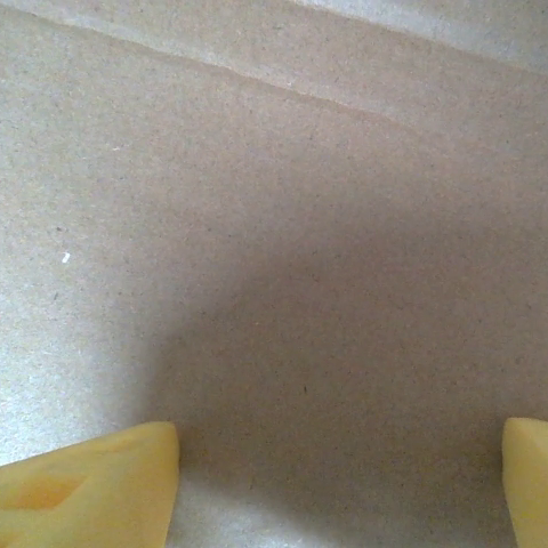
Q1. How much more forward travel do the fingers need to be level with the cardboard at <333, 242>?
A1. 2.3 centimetres forward.

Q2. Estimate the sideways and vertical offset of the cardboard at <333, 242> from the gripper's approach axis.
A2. 0.1 centimetres left and 3.6 centimetres up.

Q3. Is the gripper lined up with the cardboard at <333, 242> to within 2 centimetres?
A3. no

